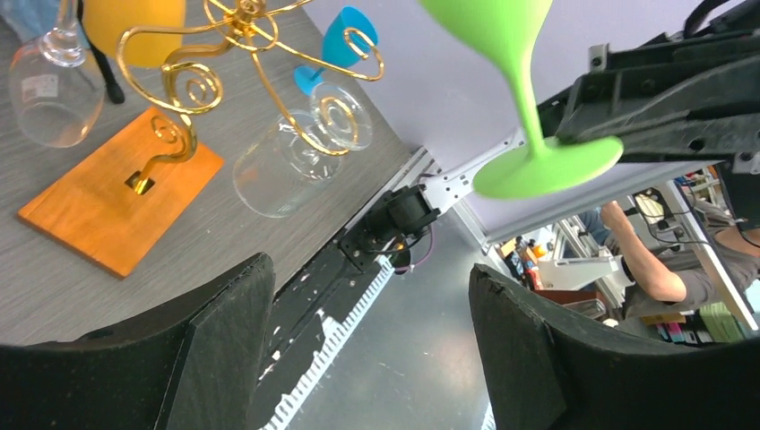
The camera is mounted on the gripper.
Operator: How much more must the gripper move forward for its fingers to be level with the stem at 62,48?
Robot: about 178 millimetres
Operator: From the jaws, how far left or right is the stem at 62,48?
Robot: left 216 millimetres
